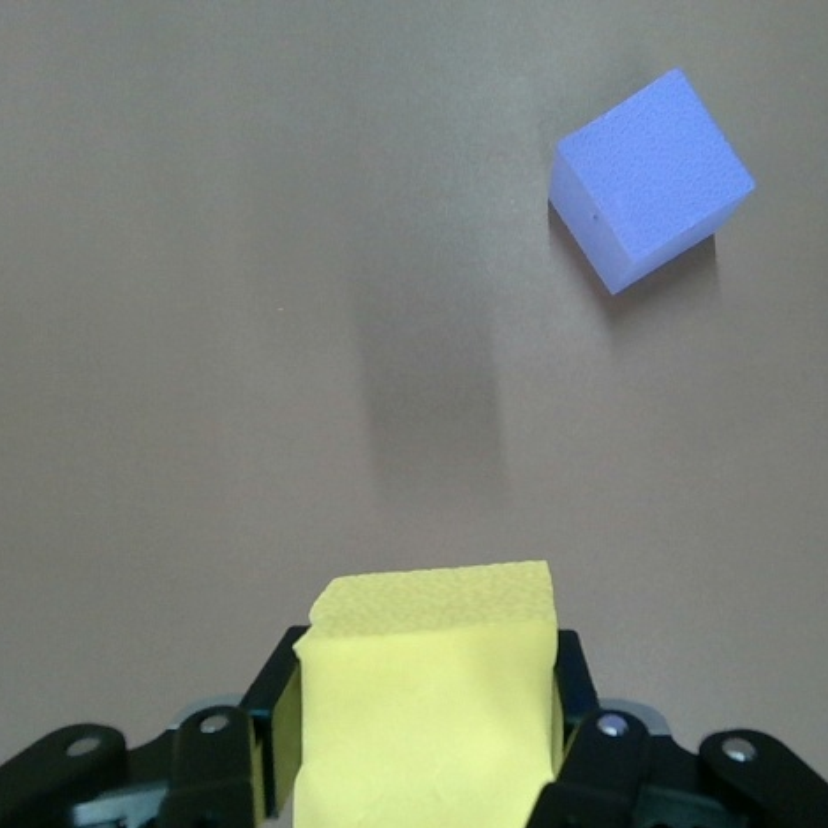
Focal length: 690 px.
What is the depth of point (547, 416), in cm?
34.1
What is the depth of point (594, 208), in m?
0.288
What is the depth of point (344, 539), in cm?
34.5
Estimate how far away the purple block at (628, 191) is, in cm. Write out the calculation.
Real size ~ 7.6 cm
Edge pixels: (571, 229), (720, 132)
Apparent size = sqrt((720 - 571)**2 + (229 - 132)**2) = 178 px
Distance from the camera = focal length * real size / apparent size = 690 * 7.6 / 178 = 29.5 cm
